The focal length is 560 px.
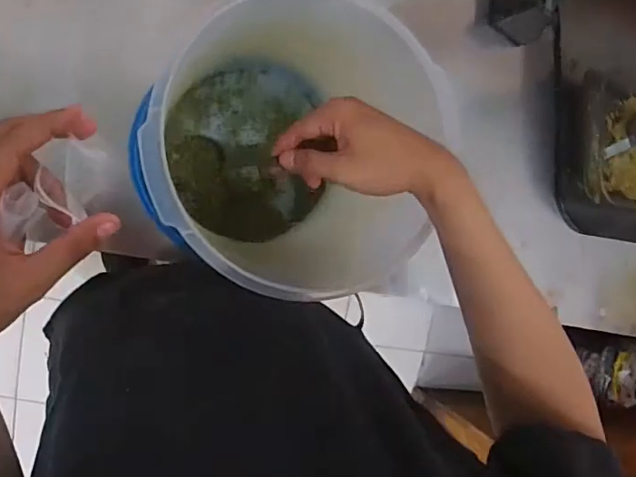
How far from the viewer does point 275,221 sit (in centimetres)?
65.2

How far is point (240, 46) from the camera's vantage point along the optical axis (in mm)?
618

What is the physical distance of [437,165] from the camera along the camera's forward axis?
0.418m

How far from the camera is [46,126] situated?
0.264m

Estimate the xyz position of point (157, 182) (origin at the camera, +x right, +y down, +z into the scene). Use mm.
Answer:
(-117, -43, 398)

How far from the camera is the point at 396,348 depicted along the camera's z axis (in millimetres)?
1664

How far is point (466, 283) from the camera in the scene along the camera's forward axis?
1.377ft

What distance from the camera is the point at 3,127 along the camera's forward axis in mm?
256

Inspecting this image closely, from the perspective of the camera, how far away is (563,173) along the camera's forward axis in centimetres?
82.9

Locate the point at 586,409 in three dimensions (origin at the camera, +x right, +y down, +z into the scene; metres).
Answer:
(0.211, 0.123, 0.375)

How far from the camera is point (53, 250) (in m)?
0.278

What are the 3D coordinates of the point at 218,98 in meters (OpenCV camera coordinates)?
(-0.110, -0.161, 0.617)
